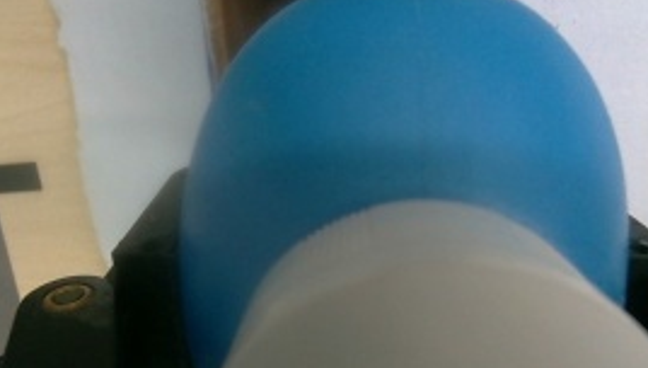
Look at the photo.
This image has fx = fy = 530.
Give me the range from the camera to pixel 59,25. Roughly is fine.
around 0.34 m
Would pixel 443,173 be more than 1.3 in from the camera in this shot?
yes
